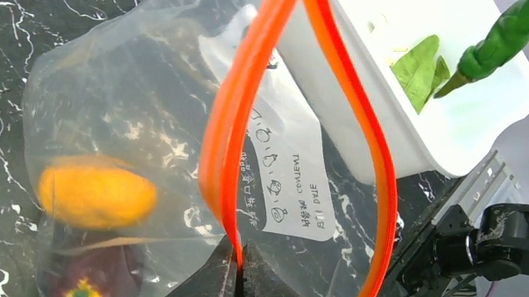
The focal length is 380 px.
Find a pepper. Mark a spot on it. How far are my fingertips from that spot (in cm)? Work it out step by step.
Where the fingertips would meet: pixel (239, 243), depth ≈ 14.9 cm
Pepper: pixel (482, 64), depth ≈ 25.1 cm
Ahead = object depth - fingertip depth = 25.1 - 14.9 = 10.2 cm
Right of the fingertips ≈ 16.1 cm
Down from the fingertips ≈ -10.7 cm
Straight-line distance = √(ahead² + right² + down²) = √(10.2² + 16.1² + (-10.7)²) = 21.9 cm
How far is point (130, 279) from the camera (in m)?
0.36
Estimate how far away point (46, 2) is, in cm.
39.2
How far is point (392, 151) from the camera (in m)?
0.45
